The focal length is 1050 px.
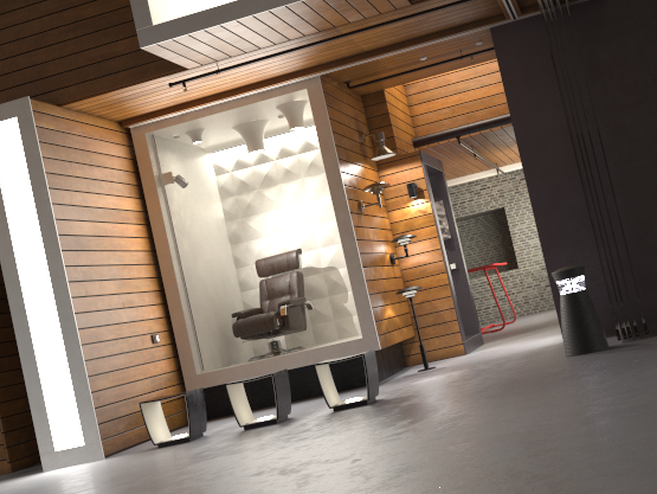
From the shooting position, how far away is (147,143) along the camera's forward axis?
34.7 feet

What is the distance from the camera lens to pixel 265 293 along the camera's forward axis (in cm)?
1153

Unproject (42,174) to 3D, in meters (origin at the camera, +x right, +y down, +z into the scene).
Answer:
(-2.38, -0.60, 8.92)

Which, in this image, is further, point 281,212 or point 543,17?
point 281,212

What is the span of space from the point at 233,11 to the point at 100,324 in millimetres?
3009

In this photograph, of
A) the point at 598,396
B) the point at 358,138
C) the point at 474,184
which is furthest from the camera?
the point at 474,184

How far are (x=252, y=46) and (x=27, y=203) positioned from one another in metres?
2.29

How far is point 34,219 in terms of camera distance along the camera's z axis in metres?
8.93

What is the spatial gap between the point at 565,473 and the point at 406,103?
31.8 feet

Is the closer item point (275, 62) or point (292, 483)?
point (292, 483)

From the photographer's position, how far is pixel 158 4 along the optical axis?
329 inches

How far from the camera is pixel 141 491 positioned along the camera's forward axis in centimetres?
595

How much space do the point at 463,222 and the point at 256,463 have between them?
1465 centimetres

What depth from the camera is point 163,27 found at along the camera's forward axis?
814cm

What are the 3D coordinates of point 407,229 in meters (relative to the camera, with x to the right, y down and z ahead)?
(0.88, -0.20, 11.60)

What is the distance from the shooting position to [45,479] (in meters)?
8.14

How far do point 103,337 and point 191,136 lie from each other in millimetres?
2652

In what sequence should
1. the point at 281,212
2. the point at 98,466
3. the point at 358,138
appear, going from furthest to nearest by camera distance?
the point at 281,212, the point at 358,138, the point at 98,466

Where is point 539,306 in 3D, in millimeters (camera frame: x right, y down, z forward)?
(3837, 1079, 18896)

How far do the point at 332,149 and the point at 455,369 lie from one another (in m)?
2.38

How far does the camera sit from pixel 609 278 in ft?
31.1

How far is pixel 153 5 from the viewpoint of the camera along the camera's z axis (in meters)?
8.27

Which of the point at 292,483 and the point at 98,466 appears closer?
the point at 292,483
